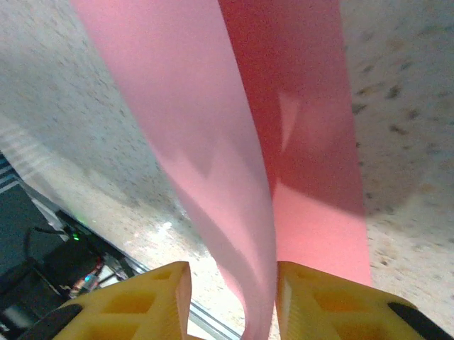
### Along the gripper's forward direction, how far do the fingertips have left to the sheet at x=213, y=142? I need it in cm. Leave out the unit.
4.4

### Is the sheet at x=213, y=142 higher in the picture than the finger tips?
yes

